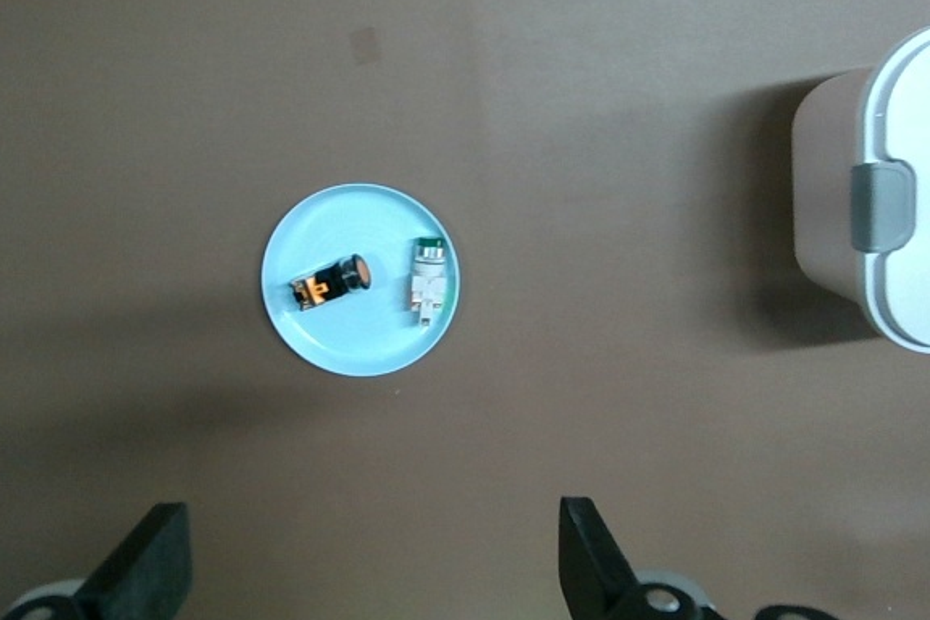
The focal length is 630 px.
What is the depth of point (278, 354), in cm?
61.7
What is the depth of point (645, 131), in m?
0.58
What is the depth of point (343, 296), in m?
0.60
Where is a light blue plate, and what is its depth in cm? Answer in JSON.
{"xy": [360, 335], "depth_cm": 61.1}
